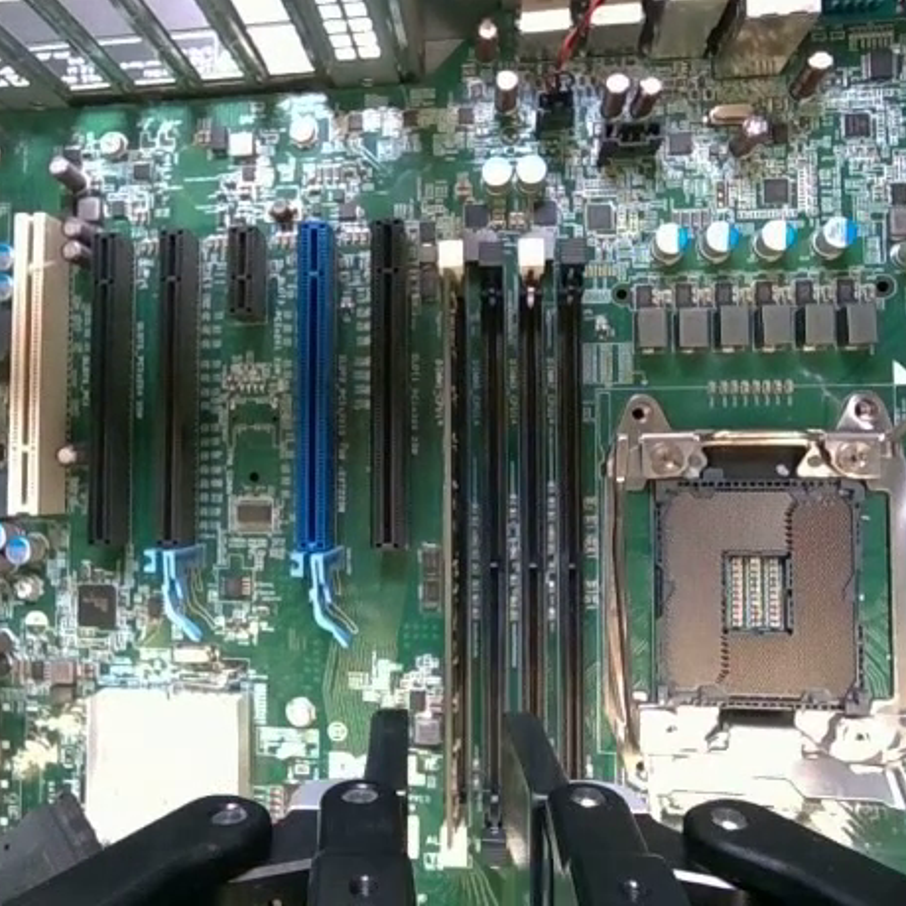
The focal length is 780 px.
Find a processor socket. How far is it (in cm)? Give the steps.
Position in the image: (757, 591)
Opposite edges: (757, 483), (757, 706)
Apparent size = 706 - 483 = 223 px
True size ≈ 5.7 cm
Distance = focal length · true size / apparent size = 780 · 5.7 / 223 = 19.9 cm
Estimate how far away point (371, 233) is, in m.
0.220
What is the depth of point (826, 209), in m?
0.204
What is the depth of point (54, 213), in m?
0.234
